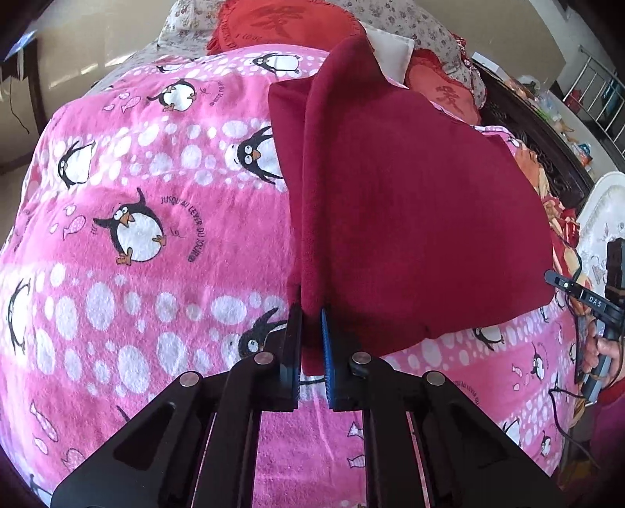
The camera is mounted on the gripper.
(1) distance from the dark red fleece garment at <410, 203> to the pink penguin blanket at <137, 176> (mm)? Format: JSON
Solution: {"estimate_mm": 195}
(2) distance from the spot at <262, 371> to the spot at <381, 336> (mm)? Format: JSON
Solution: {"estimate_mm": 86}
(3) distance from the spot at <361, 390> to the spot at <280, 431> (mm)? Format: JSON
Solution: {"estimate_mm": 67}
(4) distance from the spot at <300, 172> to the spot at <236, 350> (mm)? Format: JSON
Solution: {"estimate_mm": 115}
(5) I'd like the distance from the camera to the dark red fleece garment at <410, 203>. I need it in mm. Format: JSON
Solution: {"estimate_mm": 155}
